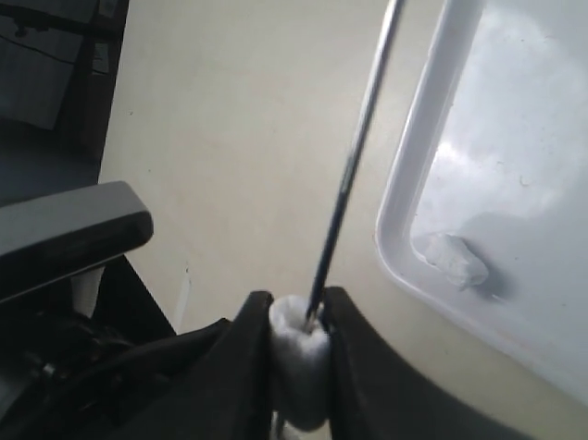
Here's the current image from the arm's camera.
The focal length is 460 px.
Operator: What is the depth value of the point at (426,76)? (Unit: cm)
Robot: 24.2
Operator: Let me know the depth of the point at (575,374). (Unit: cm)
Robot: 18.5
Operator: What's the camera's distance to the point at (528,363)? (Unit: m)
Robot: 0.197
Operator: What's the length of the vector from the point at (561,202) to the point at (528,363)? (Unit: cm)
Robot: 6.9
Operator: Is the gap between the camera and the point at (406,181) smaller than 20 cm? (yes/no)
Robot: no
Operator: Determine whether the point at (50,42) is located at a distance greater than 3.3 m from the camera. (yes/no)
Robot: no
